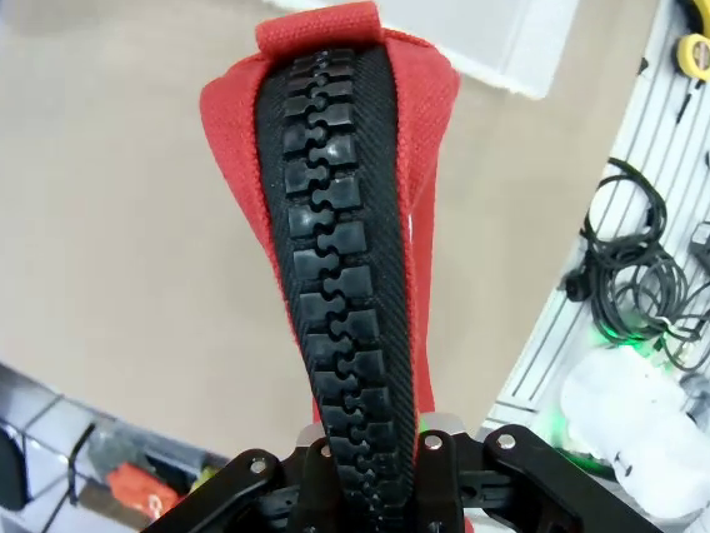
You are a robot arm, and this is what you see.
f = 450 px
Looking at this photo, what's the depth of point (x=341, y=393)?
3.2 inches
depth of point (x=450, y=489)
3.5 inches
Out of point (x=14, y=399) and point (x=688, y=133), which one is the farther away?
point (x=14, y=399)
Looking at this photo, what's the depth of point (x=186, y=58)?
12.7 inches
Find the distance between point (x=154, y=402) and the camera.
16.5 inches
